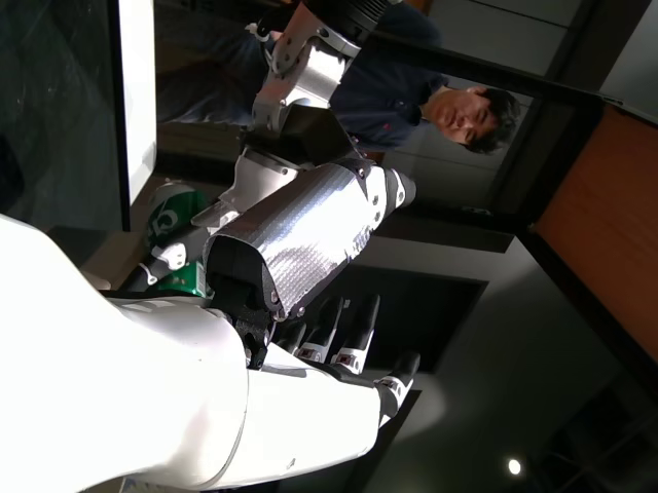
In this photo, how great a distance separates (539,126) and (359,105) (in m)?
1.826

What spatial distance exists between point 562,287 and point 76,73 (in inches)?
32.47

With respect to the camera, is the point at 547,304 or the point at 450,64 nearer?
the point at 450,64

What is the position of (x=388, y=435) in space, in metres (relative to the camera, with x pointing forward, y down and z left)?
(4.150, 1.938, -0.570)

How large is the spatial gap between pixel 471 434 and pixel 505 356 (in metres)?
1.309

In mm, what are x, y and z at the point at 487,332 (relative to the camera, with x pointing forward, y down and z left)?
(3284, 684, -1264)

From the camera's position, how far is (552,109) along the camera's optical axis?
2.467m

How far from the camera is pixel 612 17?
2.035m

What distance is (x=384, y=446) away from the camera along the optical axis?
428.1 cm

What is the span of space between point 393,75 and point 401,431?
3.818 m

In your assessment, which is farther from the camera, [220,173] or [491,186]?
[491,186]

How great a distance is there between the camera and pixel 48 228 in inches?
14.73

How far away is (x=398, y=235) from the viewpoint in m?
2.553

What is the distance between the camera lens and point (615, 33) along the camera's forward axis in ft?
6.607

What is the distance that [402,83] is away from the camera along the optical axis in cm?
119.5

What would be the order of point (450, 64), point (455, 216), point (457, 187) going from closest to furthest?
1. point (450, 64)
2. point (455, 216)
3. point (457, 187)

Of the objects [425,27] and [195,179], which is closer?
[195,179]

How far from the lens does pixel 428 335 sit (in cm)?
325.9

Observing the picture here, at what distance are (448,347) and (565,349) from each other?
3.742 feet

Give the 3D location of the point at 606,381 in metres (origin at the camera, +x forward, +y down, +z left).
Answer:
(3.995, 1.332, -2.731)

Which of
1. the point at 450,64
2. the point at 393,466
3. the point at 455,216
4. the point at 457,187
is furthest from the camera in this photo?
the point at 393,466

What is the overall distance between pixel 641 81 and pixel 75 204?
8.523 ft

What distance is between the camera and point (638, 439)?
3.716 m
